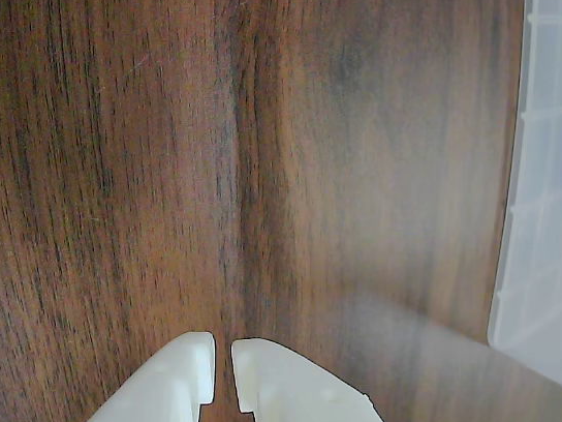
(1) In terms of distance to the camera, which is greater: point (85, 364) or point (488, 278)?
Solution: point (488, 278)
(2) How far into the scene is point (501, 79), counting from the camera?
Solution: 19.6 cm
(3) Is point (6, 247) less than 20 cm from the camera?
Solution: yes
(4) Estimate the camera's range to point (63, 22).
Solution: 10.7 cm
